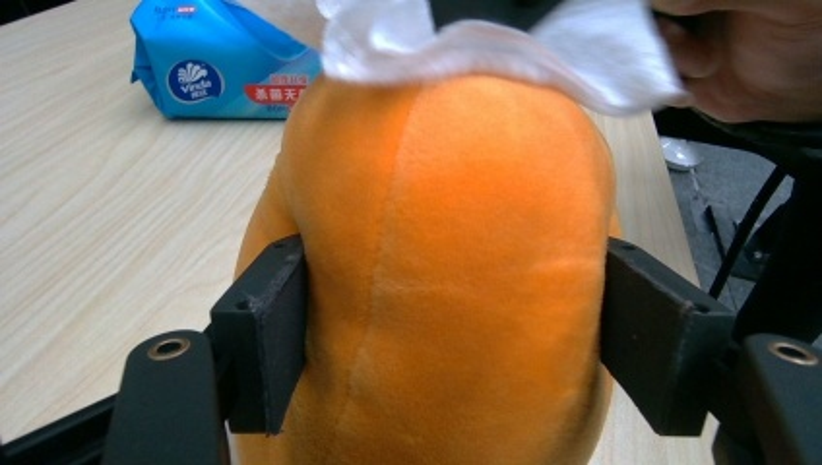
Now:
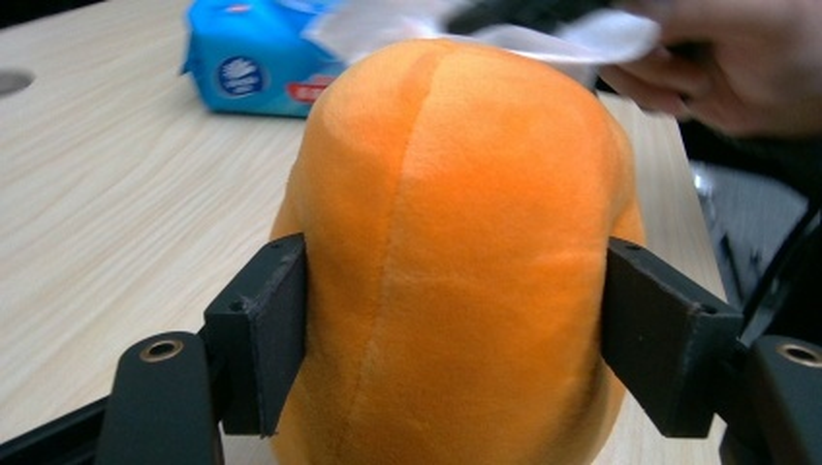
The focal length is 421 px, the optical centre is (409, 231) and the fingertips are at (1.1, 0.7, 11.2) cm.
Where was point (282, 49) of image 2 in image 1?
[234, 50]
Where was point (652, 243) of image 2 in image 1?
[625, 229]
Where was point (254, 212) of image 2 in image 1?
[214, 222]
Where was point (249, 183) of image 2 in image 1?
[209, 191]
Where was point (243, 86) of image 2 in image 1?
[198, 90]
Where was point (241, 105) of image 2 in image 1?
[198, 110]
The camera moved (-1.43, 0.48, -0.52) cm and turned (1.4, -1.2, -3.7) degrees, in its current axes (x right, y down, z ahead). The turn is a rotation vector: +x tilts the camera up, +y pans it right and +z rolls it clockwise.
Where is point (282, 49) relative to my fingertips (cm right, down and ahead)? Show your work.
Same point in image 1: (234, 50)
Lens distortion: small
Without the rotation = (234, 50) rotated by (-1.4, 1.2, 3.7) degrees = (257, 53)
Disparity in x = 257 - 282 = -25 px
Pixels from centre = 257 - 409 = -152 px
Depth = (focal length × move right - pixels from centre × move ahead) / disparity = (421 × (-1.43) - (-152) × (-0.52)) / (-25) = (-602.03 - 79.04) / (-25) = -681.07 / (-25) = 27.2 cm
Right of the camera ≈ -8.3 cm
Down from the camera ≈ -11.9 cm
Offset = (right, down, depth) - fingertips = (-8.3, -11.9, 27.2) - (1.1, 0.7, 11.2) = (-9.4, -12.6, 16.0) cm
Between the fingers? no
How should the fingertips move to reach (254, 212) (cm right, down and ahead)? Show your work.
Same point in image 1: (214, 222)
Lens distortion: small
Without the rotation = (214, 222) rotated by (-1.4, 1.2, 3.7) degrees = (225, 220)
Disparity in x = 225 - 254 = -29 px
Pixels from centre = 225 - 409 = -184 px
Depth = (focal length × move right - pixels from centre × move ahead) / disparity = (421 × (-1.43) - (-184) × (-0.52)) / (-29) = (-602.03 - 95.68) / (-29) = -697.71 / (-29) = 24.1 cm
Right of the camera = (x - centre x) × depth / focal length = (254 - 409) × 24.1 / 421 = -8.9 cm
Down from the camera = (y - centre y) × depth / focal length = (212 - 231) × 24.1 / 421 = -1.1 cm
Offset = (right, down, depth) - fingertips = (-8.9, -1.1, 24.1) - (1.1, 0.7, 11.2) = (-10.0, -1.8, 12.9) cm
Between the fingers? no
